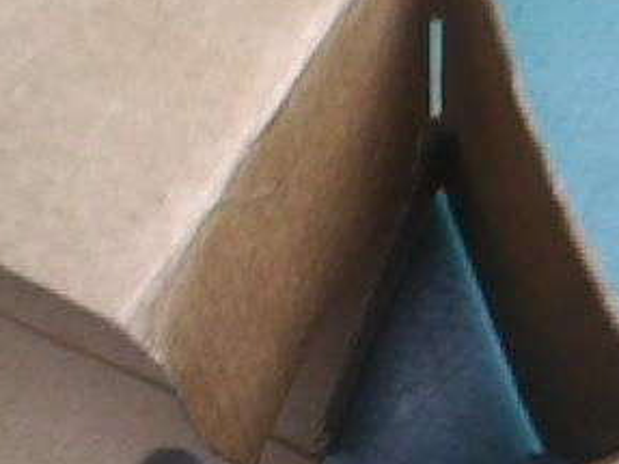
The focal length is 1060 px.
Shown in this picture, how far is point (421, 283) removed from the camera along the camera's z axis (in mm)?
340

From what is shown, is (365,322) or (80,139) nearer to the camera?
(80,139)

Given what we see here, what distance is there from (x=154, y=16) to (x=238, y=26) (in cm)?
1.3

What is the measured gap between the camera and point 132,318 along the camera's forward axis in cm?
14.7

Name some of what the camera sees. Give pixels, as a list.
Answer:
- side wall (538, 277)

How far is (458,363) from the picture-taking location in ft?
1.110

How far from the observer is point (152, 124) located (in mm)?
160

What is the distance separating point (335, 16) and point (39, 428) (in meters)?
0.233

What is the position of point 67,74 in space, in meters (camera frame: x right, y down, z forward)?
(-0.037, -0.024, 0.164)

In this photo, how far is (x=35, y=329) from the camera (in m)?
0.365

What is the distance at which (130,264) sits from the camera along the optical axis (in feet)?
0.491

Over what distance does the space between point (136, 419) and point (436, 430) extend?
100mm

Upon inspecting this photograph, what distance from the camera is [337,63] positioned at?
0.603ft

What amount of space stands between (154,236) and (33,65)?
0.115ft

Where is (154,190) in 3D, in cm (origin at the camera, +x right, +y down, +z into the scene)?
(-2.3, -0.6, 15.5)

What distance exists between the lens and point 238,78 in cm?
16.5

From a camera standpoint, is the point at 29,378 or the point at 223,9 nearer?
the point at 223,9

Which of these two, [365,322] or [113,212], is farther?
[365,322]
